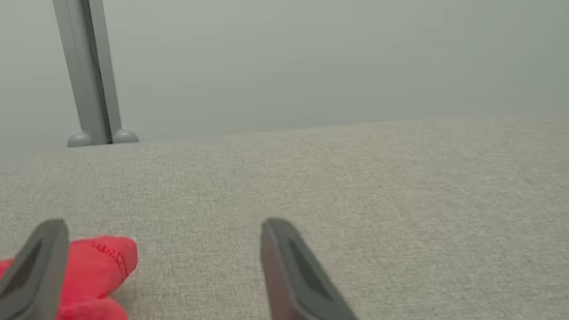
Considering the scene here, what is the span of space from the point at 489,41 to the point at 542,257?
1.828 ft

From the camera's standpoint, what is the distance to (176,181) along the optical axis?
0.326 metres

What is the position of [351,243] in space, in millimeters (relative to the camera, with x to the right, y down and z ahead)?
(34, 45, 270)

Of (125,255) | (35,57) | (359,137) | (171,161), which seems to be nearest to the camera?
(125,255)

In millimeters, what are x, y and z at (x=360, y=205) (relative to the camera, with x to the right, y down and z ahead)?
(43, 27, 307)

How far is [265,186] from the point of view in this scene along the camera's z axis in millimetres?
325

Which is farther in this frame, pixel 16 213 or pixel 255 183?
pixel 255 183

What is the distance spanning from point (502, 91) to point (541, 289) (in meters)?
0.609

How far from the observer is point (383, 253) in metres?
0.266

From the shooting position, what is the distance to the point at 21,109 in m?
0.665

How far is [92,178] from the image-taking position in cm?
32.5

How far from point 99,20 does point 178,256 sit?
0.505 meters

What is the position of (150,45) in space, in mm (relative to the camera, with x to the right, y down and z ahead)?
(-190, -167, 669)

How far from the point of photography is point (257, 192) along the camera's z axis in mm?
317

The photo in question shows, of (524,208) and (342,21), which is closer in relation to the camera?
(524,208)

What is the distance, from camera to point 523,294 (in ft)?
0.814

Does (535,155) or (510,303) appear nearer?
(510,303)

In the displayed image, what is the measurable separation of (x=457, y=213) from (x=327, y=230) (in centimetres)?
7.8

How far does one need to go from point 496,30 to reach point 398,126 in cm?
40.8

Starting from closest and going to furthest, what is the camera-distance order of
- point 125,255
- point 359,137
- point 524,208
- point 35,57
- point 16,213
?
point 125,255 < point 16,213 < point 524,208 < point 359,137 < point 35,57

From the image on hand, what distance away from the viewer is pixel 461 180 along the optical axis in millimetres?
342

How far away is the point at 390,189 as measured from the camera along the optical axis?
328mm

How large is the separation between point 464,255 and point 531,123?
0.734ft
